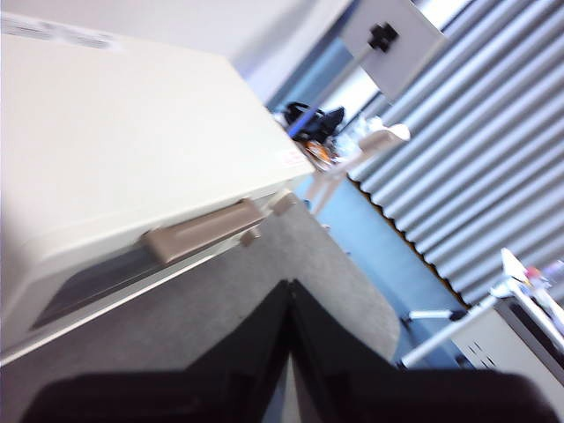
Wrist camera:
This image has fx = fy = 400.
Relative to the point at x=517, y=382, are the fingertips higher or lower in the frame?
The fingertips are higher in the frame.

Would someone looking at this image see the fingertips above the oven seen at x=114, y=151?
No.

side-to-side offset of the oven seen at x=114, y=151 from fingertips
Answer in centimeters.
Just about 12.5cm left.

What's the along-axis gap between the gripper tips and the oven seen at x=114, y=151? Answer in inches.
It's 7.0in.

